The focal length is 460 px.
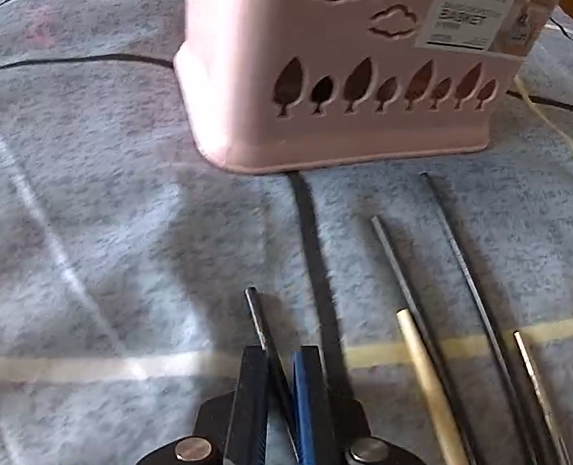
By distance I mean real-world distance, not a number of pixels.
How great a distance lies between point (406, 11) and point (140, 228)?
116mm

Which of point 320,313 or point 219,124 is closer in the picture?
point 320,313

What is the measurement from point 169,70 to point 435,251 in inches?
5.75

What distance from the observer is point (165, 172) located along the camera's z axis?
0.532 feet

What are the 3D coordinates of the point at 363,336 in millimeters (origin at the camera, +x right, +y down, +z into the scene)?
(24, 32, 138)

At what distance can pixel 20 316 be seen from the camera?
120mm

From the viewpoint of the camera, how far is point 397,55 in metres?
0.156

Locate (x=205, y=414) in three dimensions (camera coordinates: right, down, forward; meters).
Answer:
(-0.018, 0.040, 0.094)

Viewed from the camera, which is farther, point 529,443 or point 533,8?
point 533,8

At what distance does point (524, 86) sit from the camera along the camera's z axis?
0.264m

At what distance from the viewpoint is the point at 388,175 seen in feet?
0.603

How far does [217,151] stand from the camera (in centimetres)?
17.4

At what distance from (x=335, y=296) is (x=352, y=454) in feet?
0.235

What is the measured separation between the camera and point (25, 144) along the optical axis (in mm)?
161

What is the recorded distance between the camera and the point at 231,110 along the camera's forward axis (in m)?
0.161

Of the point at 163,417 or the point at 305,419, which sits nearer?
the point at 305,419

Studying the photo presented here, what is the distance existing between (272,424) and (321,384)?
2.7cm
